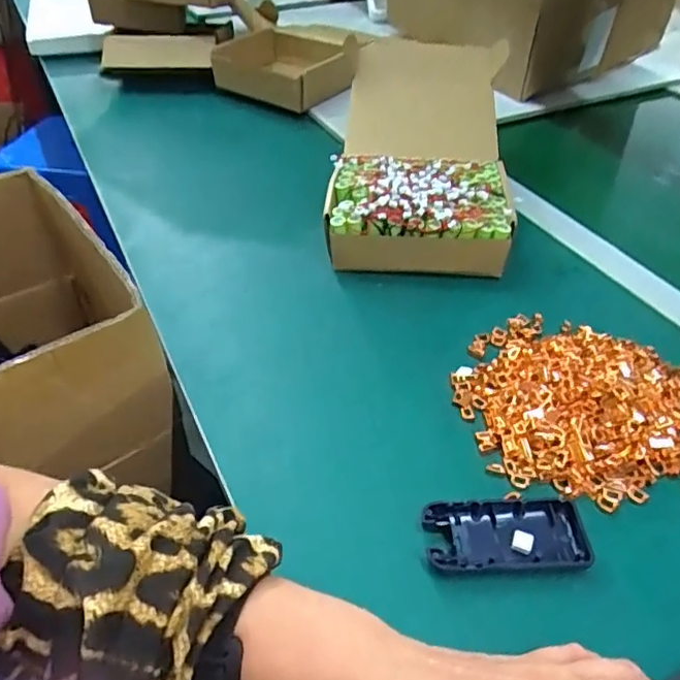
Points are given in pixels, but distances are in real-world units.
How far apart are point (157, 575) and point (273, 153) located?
0.668m

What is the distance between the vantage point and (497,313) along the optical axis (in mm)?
516

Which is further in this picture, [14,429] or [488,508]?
[14,429]

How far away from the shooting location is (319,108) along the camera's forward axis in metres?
0.839

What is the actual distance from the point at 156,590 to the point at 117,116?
80.4 cm

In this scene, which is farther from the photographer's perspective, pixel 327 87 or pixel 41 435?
pixel 327 87

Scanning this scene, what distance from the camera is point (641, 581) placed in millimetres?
349

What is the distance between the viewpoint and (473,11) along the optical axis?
88.0 cm

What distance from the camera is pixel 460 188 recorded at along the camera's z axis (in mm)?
560

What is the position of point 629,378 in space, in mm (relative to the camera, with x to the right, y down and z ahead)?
(209, 27, 430)

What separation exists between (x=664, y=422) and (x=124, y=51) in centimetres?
93.5

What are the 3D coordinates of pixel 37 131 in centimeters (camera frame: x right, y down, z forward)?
(-65.1, -44.9, 128.4)

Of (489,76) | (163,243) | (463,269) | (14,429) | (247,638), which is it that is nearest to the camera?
(247,638)

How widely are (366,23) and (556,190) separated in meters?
0.516

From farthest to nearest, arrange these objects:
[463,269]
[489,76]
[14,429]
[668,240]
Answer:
1. [668,240]
2. [489,76]
3. [463,269]
4. [14,429]

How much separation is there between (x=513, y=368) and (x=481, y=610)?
18.3cm

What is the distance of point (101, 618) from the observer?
0.255 metres

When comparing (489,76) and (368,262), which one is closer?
(368,262)

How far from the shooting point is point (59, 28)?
1432 mm

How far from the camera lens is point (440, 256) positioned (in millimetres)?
540

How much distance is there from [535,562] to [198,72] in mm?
821

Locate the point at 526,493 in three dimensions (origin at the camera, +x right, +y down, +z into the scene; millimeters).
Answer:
(121, 99, 386)

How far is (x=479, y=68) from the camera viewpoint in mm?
700
